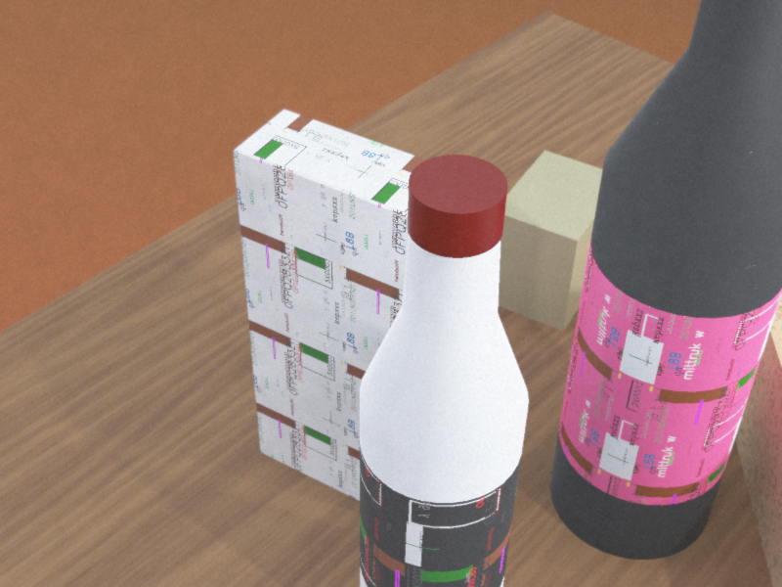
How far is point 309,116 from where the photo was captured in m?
2.399

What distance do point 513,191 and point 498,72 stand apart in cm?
23.9

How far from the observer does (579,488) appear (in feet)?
1.695

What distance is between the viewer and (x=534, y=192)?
24.57 inches

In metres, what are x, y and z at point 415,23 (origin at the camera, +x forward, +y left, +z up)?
(2.698, -0.058, 0.628)

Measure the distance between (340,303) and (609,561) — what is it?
176 mm

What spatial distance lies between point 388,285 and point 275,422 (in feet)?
0.424

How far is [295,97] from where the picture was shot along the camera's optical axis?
245.4cm

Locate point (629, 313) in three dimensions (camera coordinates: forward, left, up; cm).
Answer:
(43.9, -9.0, -0.8)

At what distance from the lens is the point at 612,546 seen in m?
0.524

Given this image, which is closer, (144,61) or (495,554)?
(495,554)

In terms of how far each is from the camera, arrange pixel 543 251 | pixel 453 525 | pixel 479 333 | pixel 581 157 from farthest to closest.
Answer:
1. pixel 581 157
2. pixel 543 251
3. pixel 453 525
4. pixel 479 333

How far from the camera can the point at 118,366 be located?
2.007ft

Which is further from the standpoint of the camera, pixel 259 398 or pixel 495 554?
pixel 259 398

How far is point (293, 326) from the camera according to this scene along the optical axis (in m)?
0.495

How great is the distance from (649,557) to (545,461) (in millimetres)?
70

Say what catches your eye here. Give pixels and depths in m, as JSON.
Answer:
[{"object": "block", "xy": [547, 239], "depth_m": 0.604}]

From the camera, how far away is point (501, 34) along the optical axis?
2.667m
